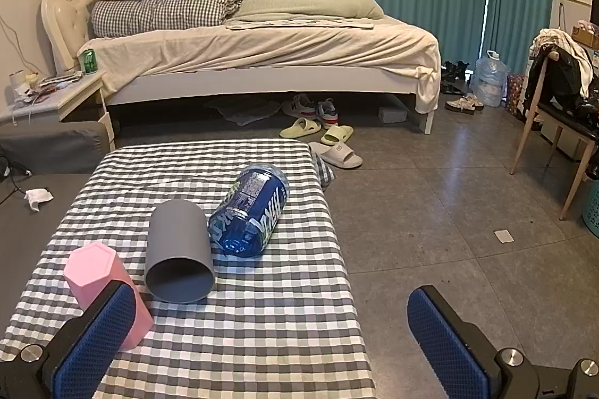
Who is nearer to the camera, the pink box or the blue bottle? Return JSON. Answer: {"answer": "pink box"}
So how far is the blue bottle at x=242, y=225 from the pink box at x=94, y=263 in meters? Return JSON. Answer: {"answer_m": 0.16}
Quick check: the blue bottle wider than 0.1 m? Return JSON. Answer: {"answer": false}
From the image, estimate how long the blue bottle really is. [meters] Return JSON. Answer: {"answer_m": 0.12}
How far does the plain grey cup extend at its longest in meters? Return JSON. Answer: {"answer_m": 0.12}
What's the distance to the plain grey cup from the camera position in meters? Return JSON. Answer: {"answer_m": 0.35}
